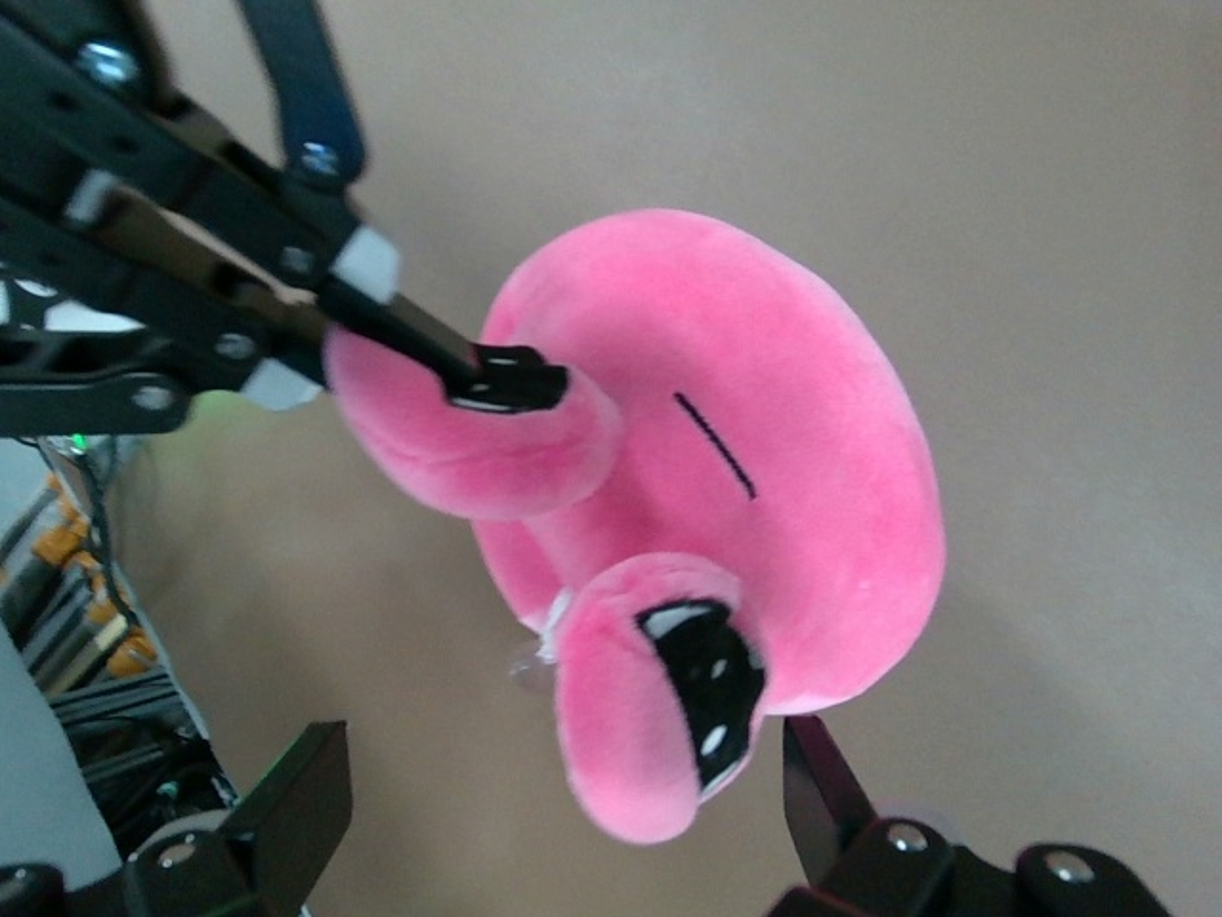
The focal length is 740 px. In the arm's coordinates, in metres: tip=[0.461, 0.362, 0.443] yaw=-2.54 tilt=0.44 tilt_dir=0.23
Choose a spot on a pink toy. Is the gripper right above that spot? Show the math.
Pink toy: pixel (711, 530)
Going straight down, the gripper lands at: (677, 657)
Error right in the picture ≈ -0.001 m
Error up in the picture ≈ 0.038 m
Picture right, in the arm's axes = (cos(yaw), sin(yaw)) = (cos(-2.54), sin(-2.54)) = (-0.824, -0.566)
Picture up, in the arm's axes = (-sin(yaw), cos(yaw)) = (0.566, -0.824)
Move = error right * picture right + error up * picture up = -0.001 * (-0.824, -0.566) + 0.038 * (0.566, -0.824) = (0.022, -0.031) m
Target = tip + move = (0.461, 0.362) + (0.022, -0.031) = (0.483, 0.331) m
Distance to move = sqrt(0.022^2 + (-0.031)^2) = 0.038 m
Lined up (within 0.02 m)? 0.038 >= 0.02, so no
